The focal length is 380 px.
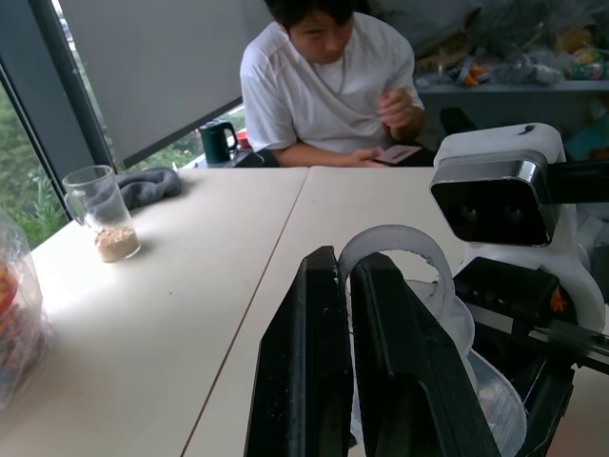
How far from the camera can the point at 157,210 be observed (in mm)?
633

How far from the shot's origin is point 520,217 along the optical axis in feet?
0.46

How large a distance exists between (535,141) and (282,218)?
0.46 metres

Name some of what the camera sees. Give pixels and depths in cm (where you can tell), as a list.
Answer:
- white plunger (395, 257)
- person (334, 76): 94.4 cm

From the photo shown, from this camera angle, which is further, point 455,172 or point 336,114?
point 336,114

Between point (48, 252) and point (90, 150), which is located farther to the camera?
point (90, 150)

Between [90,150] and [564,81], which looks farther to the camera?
[564,81]

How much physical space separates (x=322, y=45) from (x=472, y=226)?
84.0cm

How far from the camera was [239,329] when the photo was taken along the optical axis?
1.286 ft

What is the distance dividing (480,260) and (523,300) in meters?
0.03

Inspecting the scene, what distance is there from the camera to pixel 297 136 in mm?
1029

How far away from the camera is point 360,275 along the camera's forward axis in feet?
0.27

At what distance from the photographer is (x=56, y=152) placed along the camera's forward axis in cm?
96.7

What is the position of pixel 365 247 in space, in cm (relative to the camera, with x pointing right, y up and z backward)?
(1.5, -0.4, -8.9)

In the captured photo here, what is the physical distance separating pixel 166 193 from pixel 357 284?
65.9cm

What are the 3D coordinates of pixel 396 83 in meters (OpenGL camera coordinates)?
(0.244, 0.391, -0.991)

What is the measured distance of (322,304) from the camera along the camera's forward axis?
0.236 feet

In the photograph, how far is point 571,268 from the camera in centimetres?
15.2
